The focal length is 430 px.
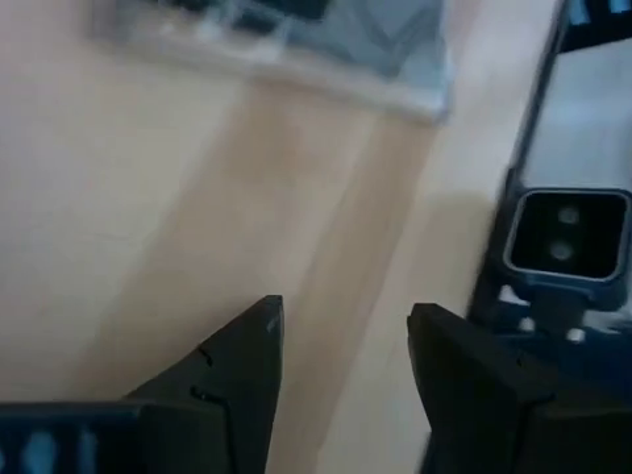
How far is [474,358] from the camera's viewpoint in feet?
0.237

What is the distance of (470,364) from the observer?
0.073m

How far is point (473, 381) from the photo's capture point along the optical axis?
72mm

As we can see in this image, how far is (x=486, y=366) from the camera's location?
0.069m

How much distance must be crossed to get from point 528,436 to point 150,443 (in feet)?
0.162

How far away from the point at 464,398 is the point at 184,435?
52mm

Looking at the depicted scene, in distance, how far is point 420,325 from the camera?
3.75 inches

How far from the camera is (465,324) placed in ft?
0.291

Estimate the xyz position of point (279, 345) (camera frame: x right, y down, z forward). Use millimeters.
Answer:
(-8, 24, 92)

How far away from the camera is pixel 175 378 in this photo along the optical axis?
0.208ft

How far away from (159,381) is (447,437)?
5.6 centimetres

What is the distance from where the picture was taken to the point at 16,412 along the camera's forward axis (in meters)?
0.034

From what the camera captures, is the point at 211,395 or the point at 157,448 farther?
the point at 211,395

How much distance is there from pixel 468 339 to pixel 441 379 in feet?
0.036

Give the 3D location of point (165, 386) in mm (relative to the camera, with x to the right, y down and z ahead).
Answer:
(-22, 22, 61)
